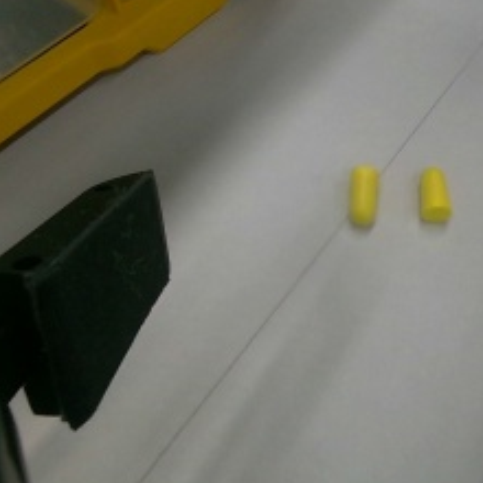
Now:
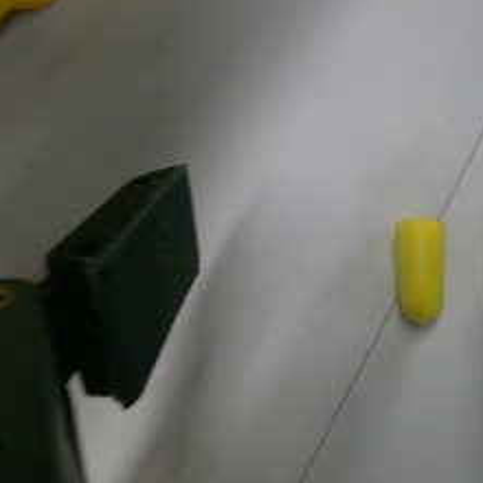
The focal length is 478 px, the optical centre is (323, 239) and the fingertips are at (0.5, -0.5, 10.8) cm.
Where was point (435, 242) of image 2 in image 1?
[372, 178]
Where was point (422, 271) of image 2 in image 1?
[363, 192]
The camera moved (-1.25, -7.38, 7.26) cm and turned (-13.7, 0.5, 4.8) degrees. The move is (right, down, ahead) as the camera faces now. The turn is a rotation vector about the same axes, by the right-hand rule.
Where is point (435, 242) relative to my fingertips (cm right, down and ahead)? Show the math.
In image 1: (372, 178)
Lens distortion: small
With the camera's turn undone = (372, 178) rotated by (13.7, -0.5, -4.8) degrees = (360, 52)
Disparity in y = 52 - 242 = -190 px
Pixels from centre = 52 - 239 = -187 px
Depth = (focal length × move down - pixels from centre × move ahead) / disparity = (478 × (-7.38) - (-187) × 7.26) / (-190) = (-3527.64 - (-1357.62)) / (-190) = -2170.02 / (-190) = 11.4 cm
Right of the camera = (x - centre x) × depth / focal length = (435 - 323) × 11.4 / 478 = 2.7 cm
Down from the camera = (y - centre y) × depth / focal length = (242 - 239) × 11.4 / 478 = 0.1 cm
Offset = (right, down, depth) - fingertips = (2.7, 0.1, 11.4) - (0.5, -0.5, 10.8) = (2.2, 0.6, 0.6) cm
Would the fingertips close on that exact spot? maybe
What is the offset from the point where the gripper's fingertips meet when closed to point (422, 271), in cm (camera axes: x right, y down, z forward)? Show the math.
In image 1: (363, 192)
Lens distortion: small
With the camera's turn undone = (363, 192) rotated by (13.7, -0.5, -4.8) degrees = (352, 68)
Disparity in y = 68 - 271 = -203 px
Pixels from centre = 68 - 239 = -171 px
Depth = (focal length × move down - pixels from centre × move ahead) / disparity = (478 × (-7.38) - (-171) × 7.26) / (-203) = (-3527.64 - (-1241.46)) / (-203) = -2286.18 / (-203) = 11.3 cm
Right of the camera = (x - centre x) × depth / focal length = (422 - 323) × 11.3 / 478 = 2.3 cm
Down from the camera = (y - centre y) × depth / focal length = (271 - 239) × 11.3 / 478 = 0.8 cm
Offset = (right, down, depth) - fingertips = (2.3, 0.8, 11.3) - (0.5, -0.5, 10.8) = (1.8, 1.3, 0.5) cm
Would the fingertips close on that exact spot? maybe
